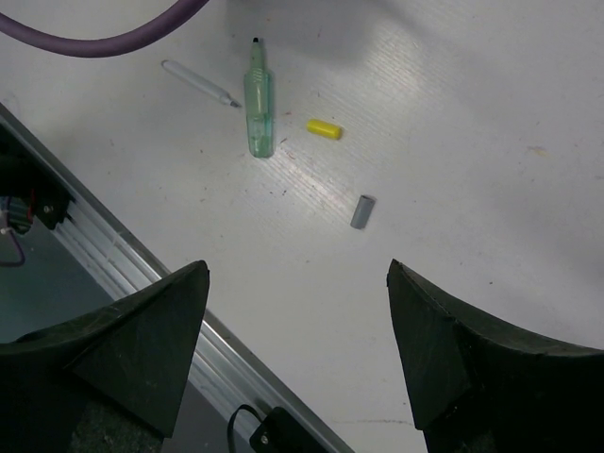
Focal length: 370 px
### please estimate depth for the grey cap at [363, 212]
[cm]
34.3 centimetres

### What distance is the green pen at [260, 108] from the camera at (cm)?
36.7 centimetres

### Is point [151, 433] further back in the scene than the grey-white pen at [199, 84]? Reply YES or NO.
NO

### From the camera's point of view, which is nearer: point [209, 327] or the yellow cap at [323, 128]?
The yellow cap at [323, 128]

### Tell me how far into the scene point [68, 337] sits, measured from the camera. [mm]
74 millimetres

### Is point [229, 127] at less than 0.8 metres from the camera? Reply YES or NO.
YES

